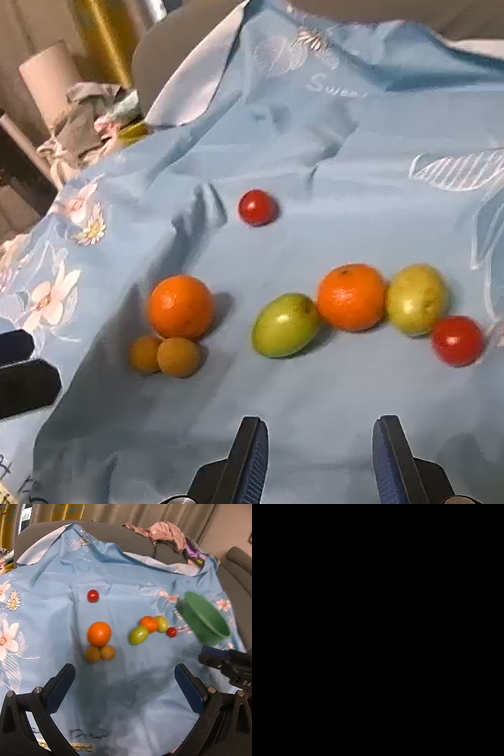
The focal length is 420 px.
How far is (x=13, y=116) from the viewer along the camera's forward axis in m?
1.384

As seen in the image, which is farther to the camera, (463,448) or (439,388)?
(439,388)

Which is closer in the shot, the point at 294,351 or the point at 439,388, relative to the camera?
the point at 439,388

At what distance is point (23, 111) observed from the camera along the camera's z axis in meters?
1.370

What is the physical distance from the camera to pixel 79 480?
0.197 meters

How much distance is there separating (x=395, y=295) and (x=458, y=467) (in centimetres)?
10.2

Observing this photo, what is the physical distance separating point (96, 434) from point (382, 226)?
0.828ft

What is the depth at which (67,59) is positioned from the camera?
109.2cm

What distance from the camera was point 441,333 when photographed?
0.199m

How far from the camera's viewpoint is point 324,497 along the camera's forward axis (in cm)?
15.2

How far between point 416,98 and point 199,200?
1.042 feet

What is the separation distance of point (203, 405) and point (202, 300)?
0.227 feet

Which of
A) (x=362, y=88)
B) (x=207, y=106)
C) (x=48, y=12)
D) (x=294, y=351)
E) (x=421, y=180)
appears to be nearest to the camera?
(x=294, y=351)

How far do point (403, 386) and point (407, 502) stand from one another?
14.1 cm

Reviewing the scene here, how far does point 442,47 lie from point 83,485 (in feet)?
1.974

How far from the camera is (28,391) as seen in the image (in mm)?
132

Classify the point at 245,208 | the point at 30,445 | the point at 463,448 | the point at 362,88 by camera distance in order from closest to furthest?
the point at 463,448 → the point at 30,445 → the point at 245,208 → the point at 362,88

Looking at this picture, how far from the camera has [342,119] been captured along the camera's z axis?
1.544 ft

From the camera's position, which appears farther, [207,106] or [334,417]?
[207,106]

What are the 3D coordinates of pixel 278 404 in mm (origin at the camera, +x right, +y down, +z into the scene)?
(14, 84, 224)

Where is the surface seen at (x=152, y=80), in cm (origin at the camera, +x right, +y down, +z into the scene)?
(-19.4, -32.5, 73.5)

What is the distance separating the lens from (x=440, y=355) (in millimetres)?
201

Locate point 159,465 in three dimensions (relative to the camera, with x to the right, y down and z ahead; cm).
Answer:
(-5.0, 10.2, 18.6)
